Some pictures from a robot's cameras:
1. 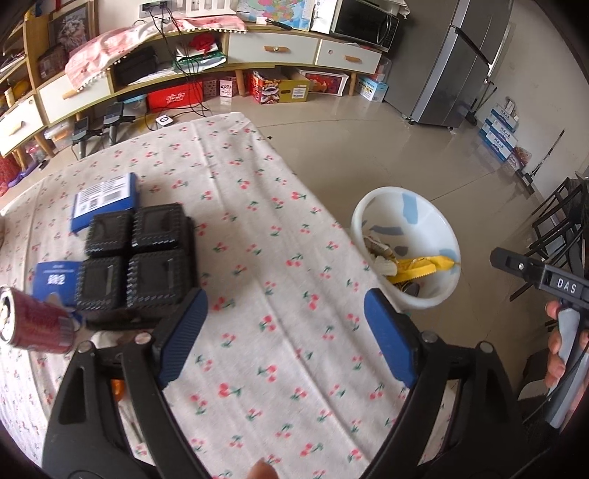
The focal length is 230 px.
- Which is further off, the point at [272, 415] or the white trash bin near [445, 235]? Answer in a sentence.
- My answer is the white trash bin near [445, 235].
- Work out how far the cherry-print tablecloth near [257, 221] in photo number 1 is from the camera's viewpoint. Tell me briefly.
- 234 mm.
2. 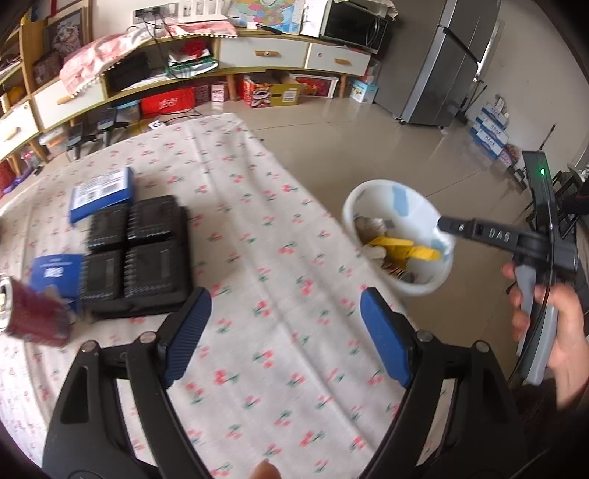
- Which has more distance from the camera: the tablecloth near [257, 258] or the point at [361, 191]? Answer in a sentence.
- The point at [361, 191] is more distant.
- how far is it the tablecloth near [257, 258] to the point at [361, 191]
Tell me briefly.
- Best guess: 188 mm.
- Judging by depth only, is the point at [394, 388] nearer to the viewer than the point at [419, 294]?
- yes
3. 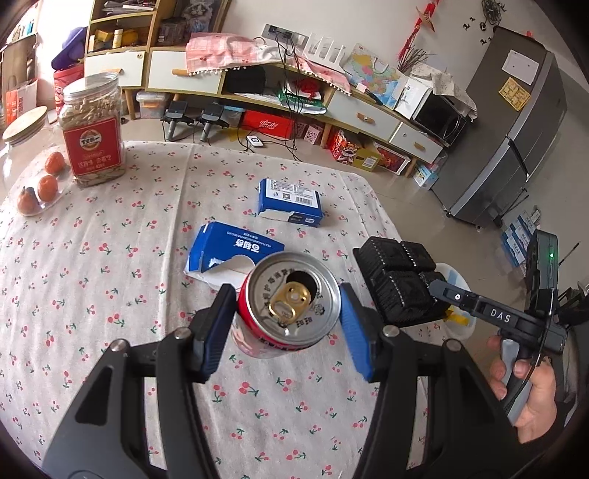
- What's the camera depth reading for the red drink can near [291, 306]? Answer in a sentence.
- Its depth is about 104 mm.
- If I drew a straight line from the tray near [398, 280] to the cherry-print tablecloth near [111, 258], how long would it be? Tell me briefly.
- 306 mm or so.
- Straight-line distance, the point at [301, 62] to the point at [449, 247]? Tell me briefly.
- Best guess: 1333 mm.
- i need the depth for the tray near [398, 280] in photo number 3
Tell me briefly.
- About 204 mm from the camera.
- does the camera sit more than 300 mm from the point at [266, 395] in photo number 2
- no
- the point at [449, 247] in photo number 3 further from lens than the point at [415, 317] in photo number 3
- yes
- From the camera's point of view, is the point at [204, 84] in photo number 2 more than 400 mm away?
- yes
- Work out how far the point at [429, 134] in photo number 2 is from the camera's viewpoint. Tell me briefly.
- About 1355 mm.
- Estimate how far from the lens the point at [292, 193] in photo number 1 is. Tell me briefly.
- Approximately 271 mm.
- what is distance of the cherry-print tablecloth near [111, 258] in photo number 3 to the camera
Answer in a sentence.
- It's roughly 195 mm from the lens.
